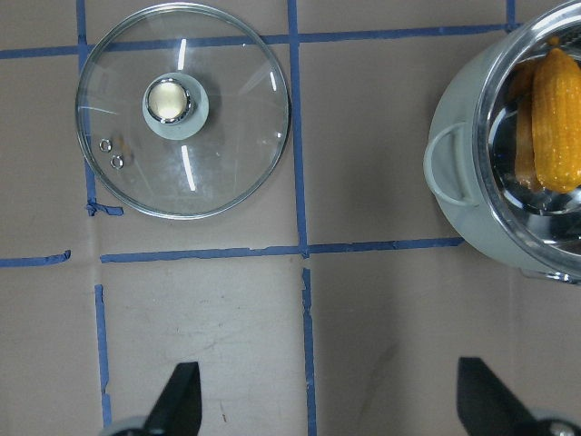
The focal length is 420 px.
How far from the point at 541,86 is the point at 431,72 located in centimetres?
11.4

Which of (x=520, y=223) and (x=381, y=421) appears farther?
(x=381, y=421)

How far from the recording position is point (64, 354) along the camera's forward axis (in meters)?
0.485

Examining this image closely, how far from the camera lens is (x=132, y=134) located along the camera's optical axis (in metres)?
0.473

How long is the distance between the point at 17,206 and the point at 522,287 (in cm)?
58.4

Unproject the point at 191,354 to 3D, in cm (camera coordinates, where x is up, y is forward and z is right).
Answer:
(-15.9, 48.5, -11.9)

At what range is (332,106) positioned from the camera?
472 mm

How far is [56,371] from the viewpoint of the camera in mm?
486

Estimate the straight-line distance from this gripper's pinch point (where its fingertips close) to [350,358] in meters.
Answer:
0.344

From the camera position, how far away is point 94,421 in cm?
48.8

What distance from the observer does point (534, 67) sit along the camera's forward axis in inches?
15.98

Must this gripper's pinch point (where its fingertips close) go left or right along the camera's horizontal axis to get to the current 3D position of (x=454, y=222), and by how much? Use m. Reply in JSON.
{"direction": "right", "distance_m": 0.143}

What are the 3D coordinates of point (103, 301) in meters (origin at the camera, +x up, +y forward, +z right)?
(-0.096, 0.482, -0.220)

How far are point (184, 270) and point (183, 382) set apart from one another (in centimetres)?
36.3

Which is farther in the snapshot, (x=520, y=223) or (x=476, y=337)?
(x=476, y=337)

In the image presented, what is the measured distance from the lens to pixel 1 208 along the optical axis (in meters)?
0.477

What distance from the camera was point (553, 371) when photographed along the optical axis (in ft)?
1.590

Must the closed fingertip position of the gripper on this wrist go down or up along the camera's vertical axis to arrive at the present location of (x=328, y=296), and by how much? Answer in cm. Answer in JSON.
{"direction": "down", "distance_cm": 3.2}

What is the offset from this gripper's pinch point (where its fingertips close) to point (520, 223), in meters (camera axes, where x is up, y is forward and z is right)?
(0.053, 0.188, 0.176)

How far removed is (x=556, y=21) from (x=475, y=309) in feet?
0.986

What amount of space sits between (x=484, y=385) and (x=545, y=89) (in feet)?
1.211

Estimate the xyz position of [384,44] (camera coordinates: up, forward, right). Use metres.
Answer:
(0.192, 0.468, 0.100)

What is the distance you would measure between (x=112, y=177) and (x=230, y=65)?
7.22 inches

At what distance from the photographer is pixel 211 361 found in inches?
19.09

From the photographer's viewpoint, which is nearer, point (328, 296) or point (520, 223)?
point (520, 223)
